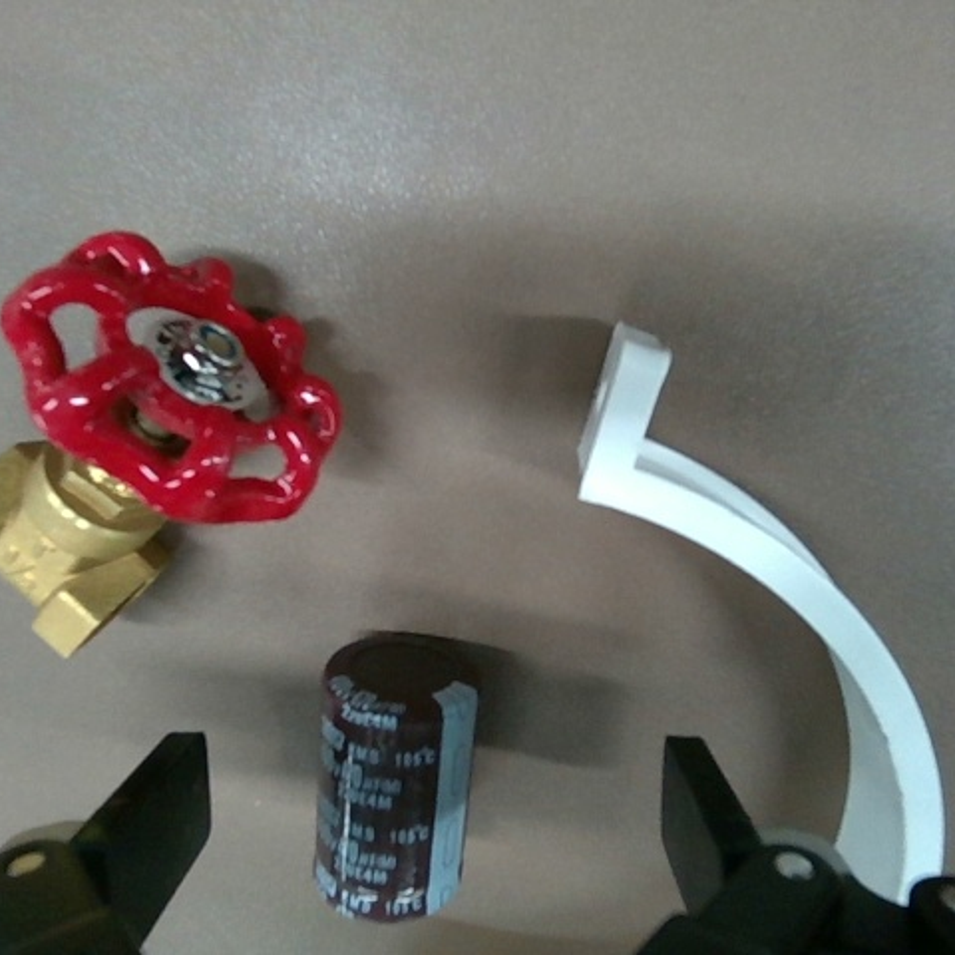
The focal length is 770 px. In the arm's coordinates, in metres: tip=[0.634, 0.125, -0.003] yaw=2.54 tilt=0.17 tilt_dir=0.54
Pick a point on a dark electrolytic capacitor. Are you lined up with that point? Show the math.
Dark electrolytic capacitor: at (396, 776)
Going straight down, the gripper lands at: (435, 777)
Offset right in the picture ~ -0.002 m
Offset up in the picture ~ 0.018 m
Picture right, in the arm's axes = (cos(yaw), sin(yaw)) = (cos(2.54), sin(2.54)) = (-0.824, 0.566)
Picture up, in the arm's axes = (-sin(yaw), cos(yaw)) = (-0.566, -0.824)
Move = offset right * picture right + offset up * picture up = -0.002 * (-0.824, 0.566) + 0.018 * (-0.566, -0.824) = (-0.009, -0.016) m
New position = tip + move = (0.634, 0.125) + (-0.009, -0.016) = (0.625, 0.109) m
Distance to move = sqrt((-0.009)**2 + (-0.016)**2) = 0.018 m
Lined up (within 0.02 m)? 0.018 < 0.02, so yes
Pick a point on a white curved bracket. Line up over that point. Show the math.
White curved bracket: at (776, 577)
Going straight down, the gripper lands at: (435, 777)
Offset right in the picture ~ 0.060 m
Offset up in the picture ~ 0.054 m
Picture right, in the arm's axes = (cos(yaw), sin(yaw)) = (cos(2.54), sin(2.54)) = (-0.824, 0.566)
Picture up, in the arm's axes = (-sin(yaw), cos(yaw)) = (-0.566, -0.824)
Move = offset right * picture right + offset up * picture up = 0.060 * (-0.824, 0.566) + 0.054 * (-0.566, -0.824) = (-0.080, -0.011) m
New position = tip + move = (0.634, 0.125) + (-0.080, -0.011) = (0.554, 0.114) m
Distance to move = sqrt((-0.080)**2 + (-0.011)**2) = 0.081 m
Lined up already (within 0.02 m)? 0.081 >= 0.02, so no
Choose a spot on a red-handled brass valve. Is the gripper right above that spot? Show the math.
Red-handled brass valve: at (170, 388)
Going straight down, the gripper lands at: (435, 777)
Offset right in the picture ~ -0.029 m
Offset up in the picture ~ 0.088 m
Picture right, in the arm's axes = (cos(yaw), sin(yaw)) = (cos(2.54), sin(2.54)) = (-0.824, 0.566)
Picture up, in the arm's axes = (-sin(yaw), cos(yaw)) = (-0.566, -0.824)
Move = offset right * picture right + offset up * picture up = -0.029 * (-0.824, 0.566) + 0.088 * (-0.566, -0.824) = (-0.026, -0.089) m
New position = tip + move = (0.634, 0.125) + (-0.026, -0.089) = (0.608, 0.036) m
Distance to move = sqrt((-0.026)**2 + (-0.089)**2) = 0.093 m
Lined up (within 0.02 m)? 0.093 >= 0.02, so no
